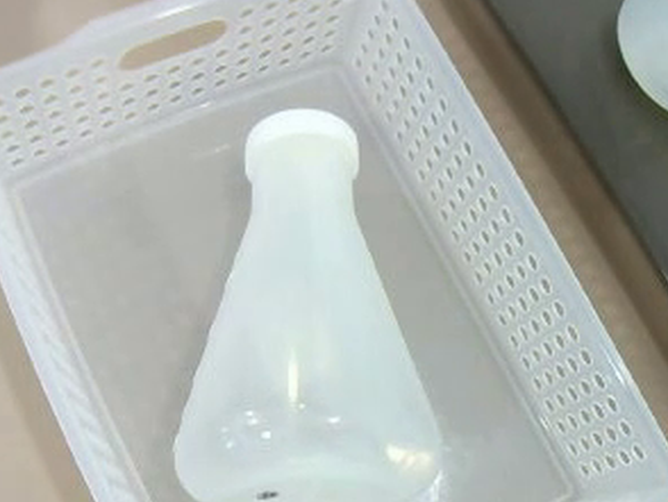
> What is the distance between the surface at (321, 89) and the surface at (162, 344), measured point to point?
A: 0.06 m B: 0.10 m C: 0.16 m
C
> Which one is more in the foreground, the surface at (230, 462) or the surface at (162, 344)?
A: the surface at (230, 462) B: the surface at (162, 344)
A
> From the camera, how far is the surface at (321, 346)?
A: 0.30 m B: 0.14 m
A
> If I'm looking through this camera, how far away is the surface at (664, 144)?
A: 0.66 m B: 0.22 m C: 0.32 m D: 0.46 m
D
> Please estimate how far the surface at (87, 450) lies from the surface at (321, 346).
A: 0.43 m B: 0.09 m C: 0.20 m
B
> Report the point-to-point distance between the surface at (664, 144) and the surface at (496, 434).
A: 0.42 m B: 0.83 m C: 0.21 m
C
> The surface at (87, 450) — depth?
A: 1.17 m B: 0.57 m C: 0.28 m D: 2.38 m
C
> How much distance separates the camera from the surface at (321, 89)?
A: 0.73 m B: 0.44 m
B
